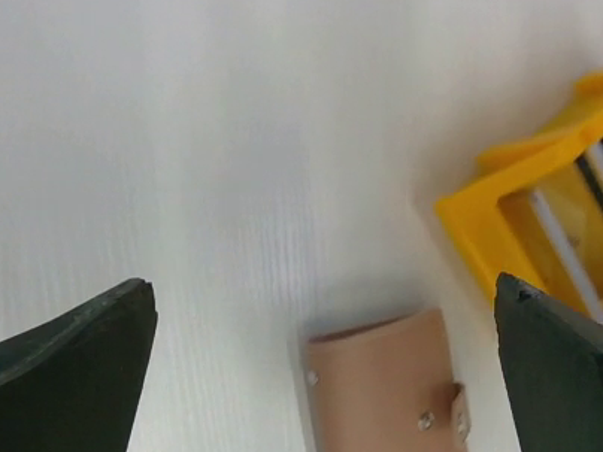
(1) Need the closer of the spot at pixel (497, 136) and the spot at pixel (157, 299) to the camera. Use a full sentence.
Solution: The spot at pixel (497, 136) and the spot at pixel (157, 299) differ in depth, and the closer of them is the spot at pixel (157, 299).
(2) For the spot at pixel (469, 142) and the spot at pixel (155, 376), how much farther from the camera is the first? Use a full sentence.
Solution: Compared with the spot at pixel (155, 376), the spot at pixel (469, 142) is farther from the lens by 6.3 centimetres.
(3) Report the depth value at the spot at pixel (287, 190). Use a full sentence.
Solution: From the lens, the spot at pixel (287, 190) is about 28.8 centimetres away.
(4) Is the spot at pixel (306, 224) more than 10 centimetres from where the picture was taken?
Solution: yes
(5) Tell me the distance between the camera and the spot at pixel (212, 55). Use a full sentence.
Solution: The spot at pixel (212, 55) appears at a camera distance of 27.7 centimetres.
